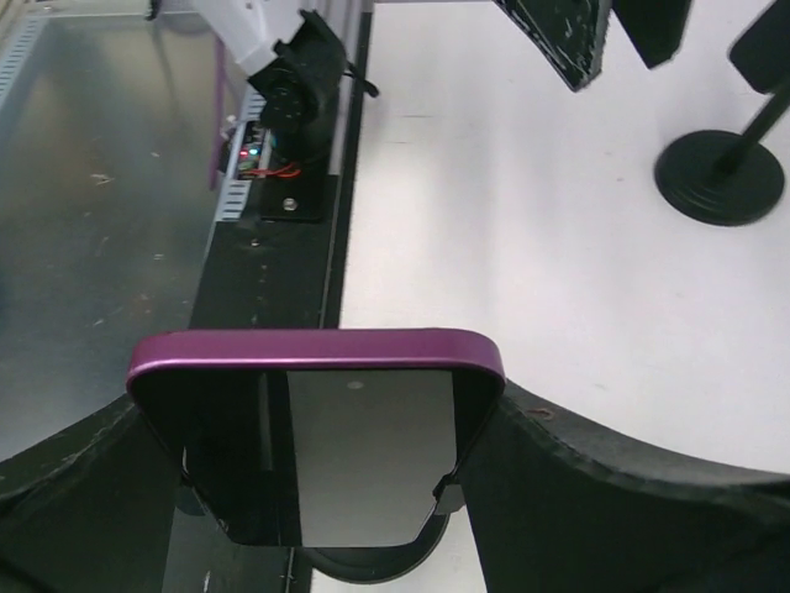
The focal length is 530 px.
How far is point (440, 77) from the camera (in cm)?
62.8
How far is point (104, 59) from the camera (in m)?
0.710
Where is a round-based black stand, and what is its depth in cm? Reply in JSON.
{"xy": [725, 198], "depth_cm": 50.5}
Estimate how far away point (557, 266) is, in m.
0.503
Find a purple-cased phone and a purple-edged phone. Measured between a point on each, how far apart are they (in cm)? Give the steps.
Purple-cased phone: at (198, 349), depth ≈ 9.1 cm
Purple-edged phone: at (317, 423), depth ≈ 10.3 cm
Difference in the image plane ≈ 2.6 cm
Depth difference = 10.3 − 9.1 = 1.2 cm
Distance = √(difference in the image plane² + depth difference²) = √(2.6² + 1.2²) = 2.9 cm
